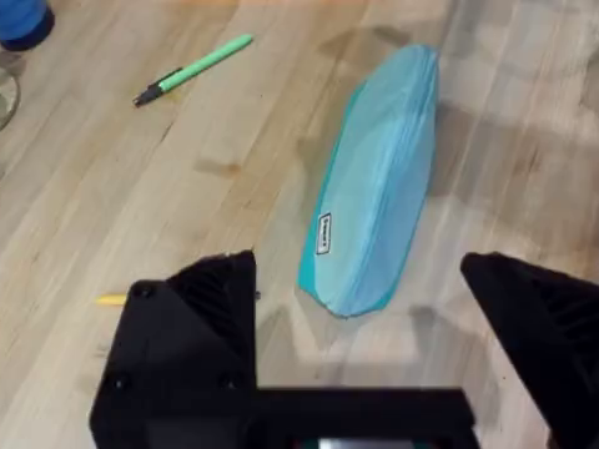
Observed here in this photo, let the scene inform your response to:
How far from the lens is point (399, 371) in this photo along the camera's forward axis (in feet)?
1.190

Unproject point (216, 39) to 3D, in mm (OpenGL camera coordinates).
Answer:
(-92, 204, -497)

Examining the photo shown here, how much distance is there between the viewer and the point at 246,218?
41.7 cm

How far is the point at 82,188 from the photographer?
43.8 centimetres

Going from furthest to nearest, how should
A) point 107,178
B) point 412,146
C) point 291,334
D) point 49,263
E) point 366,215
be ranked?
1. point 107,178
2. point 49,263
3. point 291,334
4. point 412,146
5. point 366,215

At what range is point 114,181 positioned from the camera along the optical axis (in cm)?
43.9

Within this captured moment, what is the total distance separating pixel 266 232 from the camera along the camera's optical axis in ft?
1.348

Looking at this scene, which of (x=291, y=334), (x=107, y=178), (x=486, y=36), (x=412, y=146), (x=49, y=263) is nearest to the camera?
(x=412, y=146)

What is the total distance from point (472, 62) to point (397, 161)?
0.625ft

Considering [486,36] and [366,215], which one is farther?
[486,36]

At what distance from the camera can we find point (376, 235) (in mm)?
319

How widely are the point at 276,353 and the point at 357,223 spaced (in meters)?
0.132

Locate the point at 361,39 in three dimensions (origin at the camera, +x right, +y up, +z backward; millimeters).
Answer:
(63, 193, -484)

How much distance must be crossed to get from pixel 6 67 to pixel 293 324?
17.57 inches

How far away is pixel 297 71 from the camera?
474mm

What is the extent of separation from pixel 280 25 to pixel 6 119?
0.316m

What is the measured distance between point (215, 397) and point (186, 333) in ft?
0.081

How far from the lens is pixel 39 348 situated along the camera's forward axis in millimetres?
382

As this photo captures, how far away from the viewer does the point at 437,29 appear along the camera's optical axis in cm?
48.3

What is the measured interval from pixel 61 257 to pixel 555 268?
17.00 inches

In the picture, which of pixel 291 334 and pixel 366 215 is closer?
pixel 366 215

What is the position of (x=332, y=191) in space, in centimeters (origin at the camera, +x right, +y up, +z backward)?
(2.6, 2.7, -37.2)

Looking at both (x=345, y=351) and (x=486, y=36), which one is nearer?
(x=345, y=351)
